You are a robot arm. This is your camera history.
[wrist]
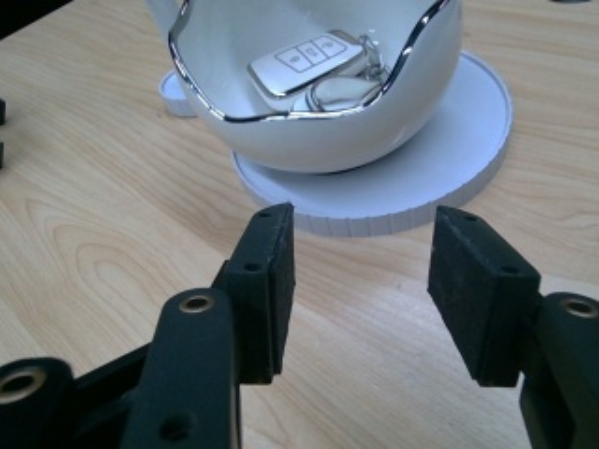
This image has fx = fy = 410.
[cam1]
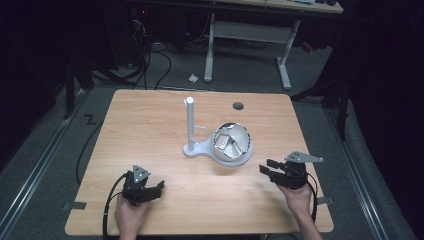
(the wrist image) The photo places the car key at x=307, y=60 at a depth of 23.3 centimetres.
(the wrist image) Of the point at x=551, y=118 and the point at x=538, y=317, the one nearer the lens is the point at x=538, y=317.
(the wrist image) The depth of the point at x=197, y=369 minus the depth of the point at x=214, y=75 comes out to -16.9 centimetres.
